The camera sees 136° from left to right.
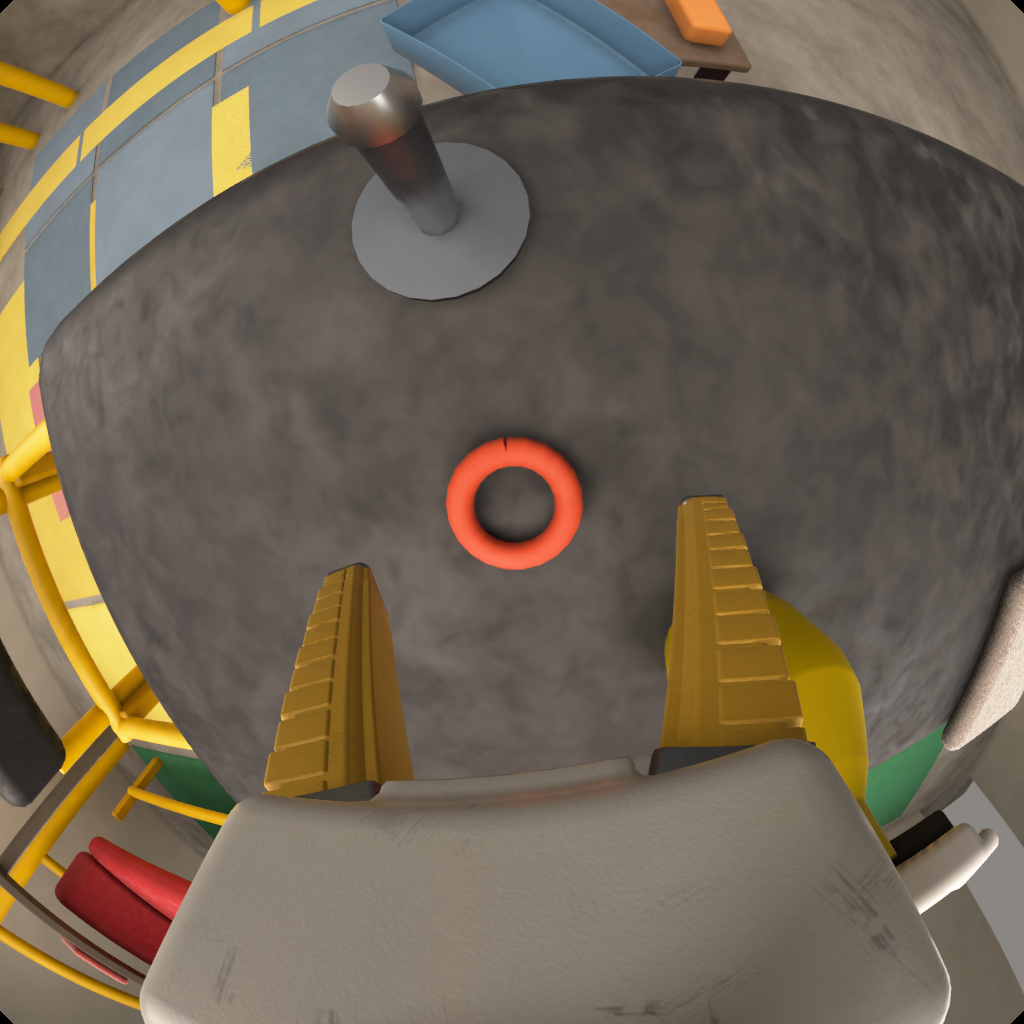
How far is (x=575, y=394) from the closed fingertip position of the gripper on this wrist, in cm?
11.0

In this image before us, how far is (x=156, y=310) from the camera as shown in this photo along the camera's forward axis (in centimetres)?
21.2

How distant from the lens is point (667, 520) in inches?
9.88

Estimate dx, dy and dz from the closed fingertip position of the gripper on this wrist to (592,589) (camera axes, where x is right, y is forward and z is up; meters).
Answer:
(0.045, 0.099, -0.029)

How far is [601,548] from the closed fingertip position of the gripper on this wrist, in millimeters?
103

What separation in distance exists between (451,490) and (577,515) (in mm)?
71

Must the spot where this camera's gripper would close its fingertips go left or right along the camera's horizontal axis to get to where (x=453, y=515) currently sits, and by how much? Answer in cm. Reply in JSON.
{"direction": "left", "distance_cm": 3.8}

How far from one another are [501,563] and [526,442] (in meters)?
0.070

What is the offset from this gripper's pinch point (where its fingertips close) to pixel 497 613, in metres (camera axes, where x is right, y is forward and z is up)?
(-0.015, 0.106, -0.045)

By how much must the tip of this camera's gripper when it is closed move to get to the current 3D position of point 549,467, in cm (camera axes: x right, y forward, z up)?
(1.4, 6.1, 4.4)

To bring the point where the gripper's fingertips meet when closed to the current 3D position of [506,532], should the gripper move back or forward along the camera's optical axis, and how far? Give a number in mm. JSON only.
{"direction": "forward", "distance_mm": 89}

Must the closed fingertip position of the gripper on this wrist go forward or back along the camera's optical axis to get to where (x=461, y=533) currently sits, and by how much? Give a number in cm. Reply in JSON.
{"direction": "forward", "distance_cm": 7.3}

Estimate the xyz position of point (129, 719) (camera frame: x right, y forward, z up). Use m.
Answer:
(-1.038, 0.741, -0.563)

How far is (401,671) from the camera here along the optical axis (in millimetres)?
291

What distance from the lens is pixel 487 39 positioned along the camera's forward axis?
39.2 centimetres

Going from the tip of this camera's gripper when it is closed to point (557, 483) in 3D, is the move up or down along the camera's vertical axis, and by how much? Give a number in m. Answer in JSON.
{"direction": "up", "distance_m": 0.035}

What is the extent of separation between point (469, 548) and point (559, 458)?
7.2 centimetres

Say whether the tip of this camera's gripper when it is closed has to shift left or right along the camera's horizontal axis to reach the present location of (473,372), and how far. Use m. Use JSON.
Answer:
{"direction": "left", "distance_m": 0.027}

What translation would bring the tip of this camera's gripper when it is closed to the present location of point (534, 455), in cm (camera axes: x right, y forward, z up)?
(0.6, 5.9, 5.0)

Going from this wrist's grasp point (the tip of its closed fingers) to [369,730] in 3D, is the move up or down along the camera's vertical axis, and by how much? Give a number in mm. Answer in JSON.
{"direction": "down", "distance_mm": 24}
